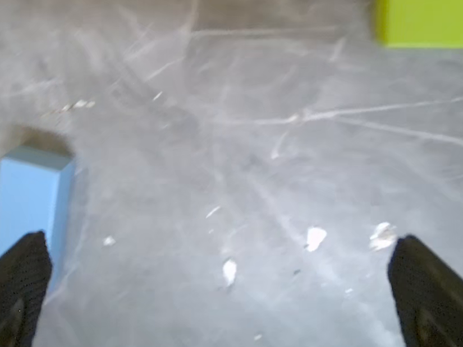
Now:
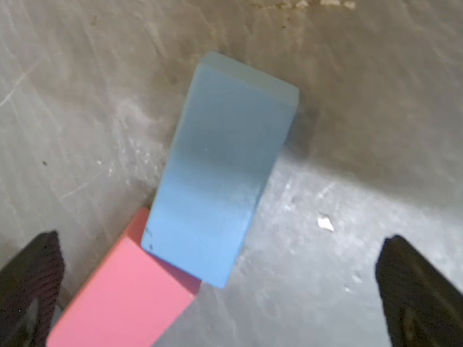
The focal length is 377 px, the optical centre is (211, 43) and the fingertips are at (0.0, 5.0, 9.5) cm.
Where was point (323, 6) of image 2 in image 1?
[77, 107]
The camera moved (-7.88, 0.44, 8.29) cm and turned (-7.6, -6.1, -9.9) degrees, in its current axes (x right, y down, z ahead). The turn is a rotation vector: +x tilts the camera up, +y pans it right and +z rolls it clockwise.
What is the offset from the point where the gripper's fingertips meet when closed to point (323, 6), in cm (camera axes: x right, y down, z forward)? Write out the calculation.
Same point in image 1: (77, 107)
Lens distortion: small
Without the rotation = (77, 107) rotated by (7.6, 6.1, 9.9) degrees = (117, 36)
Disparity in x = 117 - 323 = -206 px
Pixels from centre = 117 - 211 = -94 px
Depth = (focal length * move right - pixels from centre * move ahead) / disparity = (377 * (-7.88) - (-94) * 8.29) / (-206) = (-2970.76 - (-779.26)) / (-206) = -2191.5 / (-206) = 10.6 cm
Right of the camera = (x - centre x) * depth / focal length = (323 - 211) * 10.6 / 377 = 3.1 cm
Down from the camera = (y - centre y) * depth / focal length = (6 - 43) * 10.6 / 377 = -1.0 cm
Offset = (right, down, depth) - fingertips = (3.1, -1.0, 10.6) - (0.0, 5.0, 9.5) = (3.1, -6.0, 1.1) cm
Is that point where the fingertips would close? no
